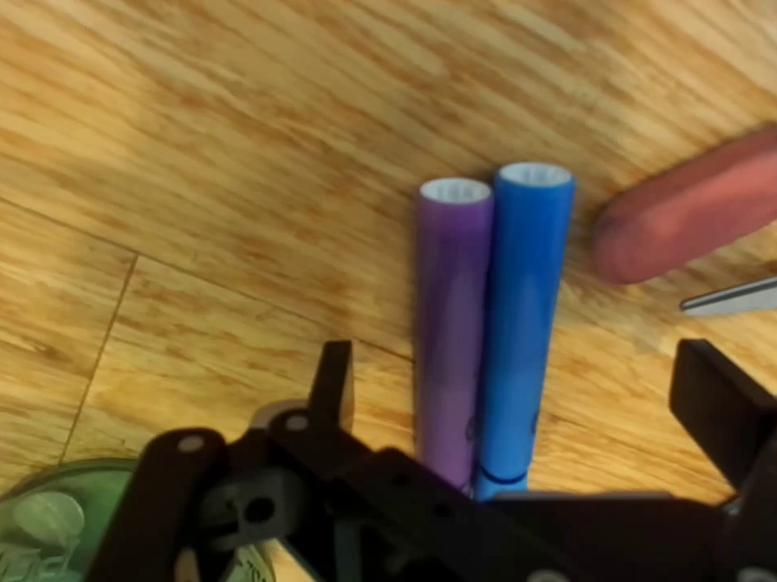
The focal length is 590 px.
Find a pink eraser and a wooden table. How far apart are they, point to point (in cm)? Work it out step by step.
Pink eraser: pixel (701, 202), depth ≈ 13.9 cm
Wooden table: pixel (82, 98), depth ≈ 12.7 cm
Gap across the image ≈ 13.9 cm
Depth gap = 13.9 − 12.7 = 1.2 cm
Distance = √(gap across the image² + depth gap²) = √(13.9² + 1.2²) = 14.0 cm
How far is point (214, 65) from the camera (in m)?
0.127
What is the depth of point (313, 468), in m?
0.101
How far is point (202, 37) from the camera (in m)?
0.124
